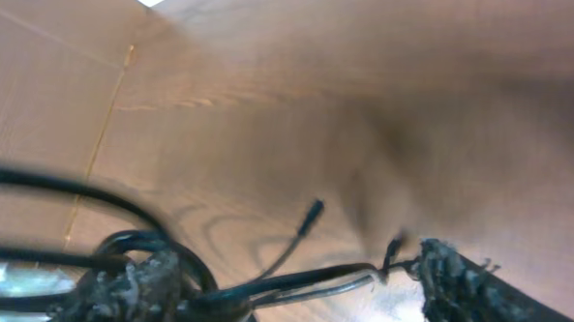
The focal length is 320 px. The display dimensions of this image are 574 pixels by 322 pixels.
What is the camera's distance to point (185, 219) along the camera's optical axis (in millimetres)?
551

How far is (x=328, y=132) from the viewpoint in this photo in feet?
1.326

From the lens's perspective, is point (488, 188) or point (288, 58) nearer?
point (488, 188)

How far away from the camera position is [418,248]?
11.70 inches

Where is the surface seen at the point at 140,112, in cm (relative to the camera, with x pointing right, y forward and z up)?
(-36.8, 79.4, 12.2)

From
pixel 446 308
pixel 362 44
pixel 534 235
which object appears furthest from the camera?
pixel 362 44

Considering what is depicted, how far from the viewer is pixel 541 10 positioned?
287mm

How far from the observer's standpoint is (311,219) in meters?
0.384

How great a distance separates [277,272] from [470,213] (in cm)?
23.3

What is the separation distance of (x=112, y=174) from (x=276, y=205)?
1.888ft

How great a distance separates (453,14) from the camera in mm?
340

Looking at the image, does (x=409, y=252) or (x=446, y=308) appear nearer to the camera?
(x=446, y=308)

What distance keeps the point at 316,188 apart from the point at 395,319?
16.7 centimetres

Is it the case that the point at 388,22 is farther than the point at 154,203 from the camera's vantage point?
No

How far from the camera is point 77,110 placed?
0.879 meters

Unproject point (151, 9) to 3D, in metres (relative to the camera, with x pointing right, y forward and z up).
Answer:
(-0.412, 0.956, 0.462)

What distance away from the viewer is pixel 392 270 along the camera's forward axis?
1.006 feet

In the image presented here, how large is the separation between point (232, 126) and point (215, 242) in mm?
193

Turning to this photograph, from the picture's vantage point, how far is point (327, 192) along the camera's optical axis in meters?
0.380

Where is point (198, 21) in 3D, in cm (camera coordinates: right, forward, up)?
(-20.4, 72.8, 32.3)

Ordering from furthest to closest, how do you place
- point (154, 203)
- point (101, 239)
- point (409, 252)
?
1. point (101, 239)
2. point (154, 203)
3. point (409, 252)

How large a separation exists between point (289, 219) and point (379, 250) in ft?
0.413

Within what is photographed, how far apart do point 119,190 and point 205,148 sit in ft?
1.078
